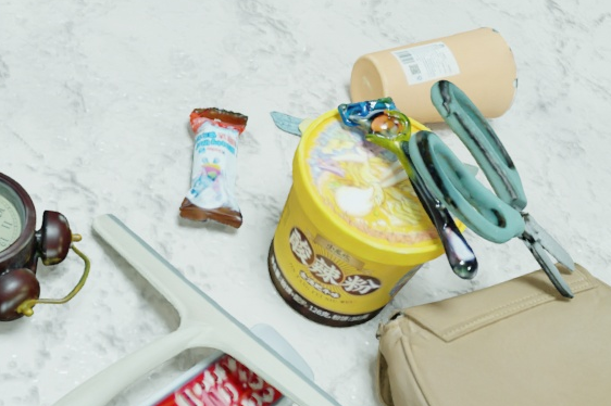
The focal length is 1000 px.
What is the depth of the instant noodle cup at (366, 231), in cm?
66.7
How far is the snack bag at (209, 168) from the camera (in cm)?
71.3
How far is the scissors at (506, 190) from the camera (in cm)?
65.7
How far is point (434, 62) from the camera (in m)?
0.785
